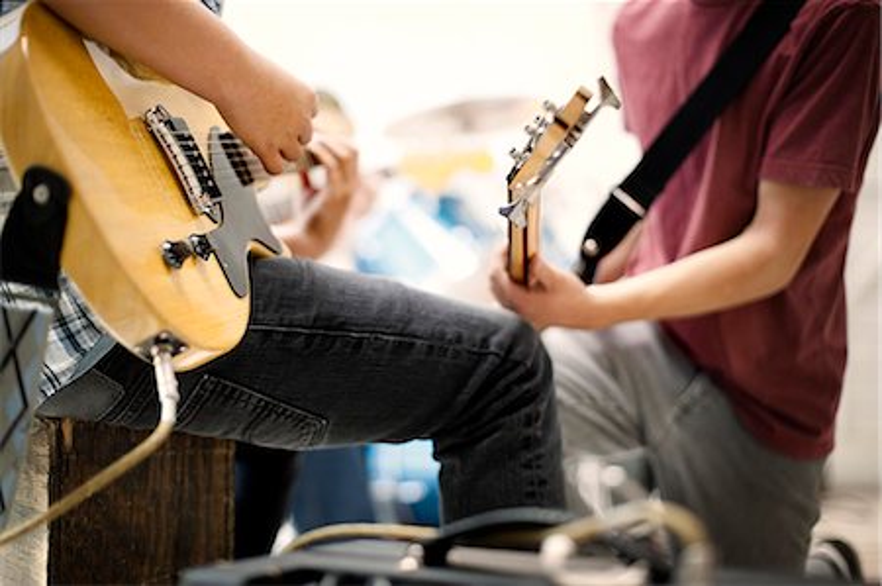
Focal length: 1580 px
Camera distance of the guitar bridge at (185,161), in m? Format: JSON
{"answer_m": 1.27}

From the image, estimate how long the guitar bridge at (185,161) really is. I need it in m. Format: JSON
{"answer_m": 0.11}

